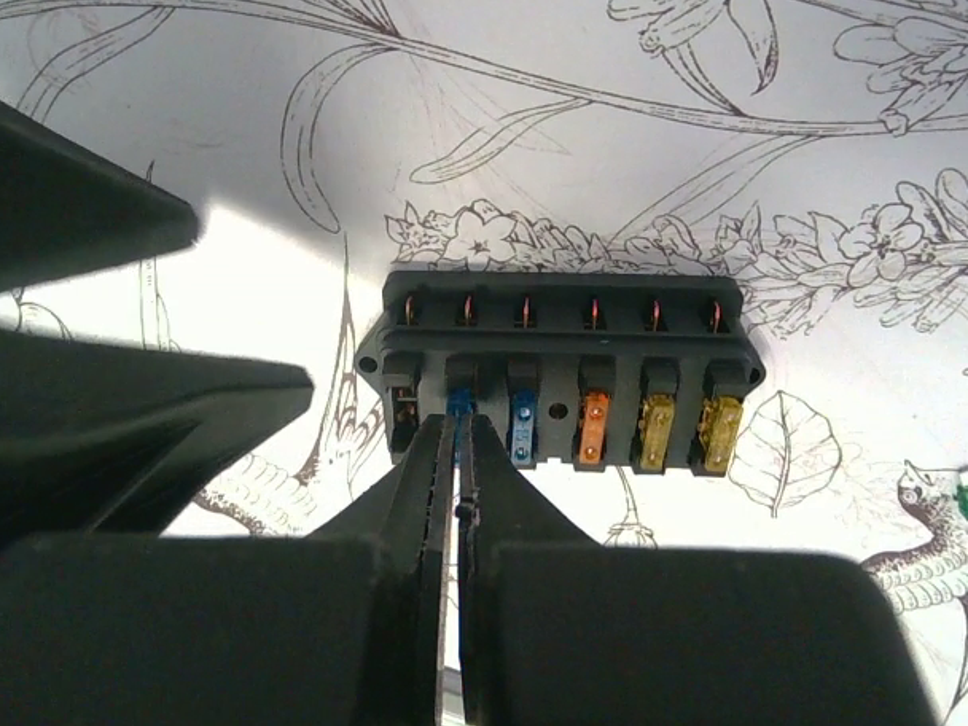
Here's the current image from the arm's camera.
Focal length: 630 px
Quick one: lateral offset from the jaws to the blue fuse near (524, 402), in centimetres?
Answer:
Probably 2.1 cm right.
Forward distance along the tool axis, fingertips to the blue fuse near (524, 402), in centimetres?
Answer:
About 0.9 cm.
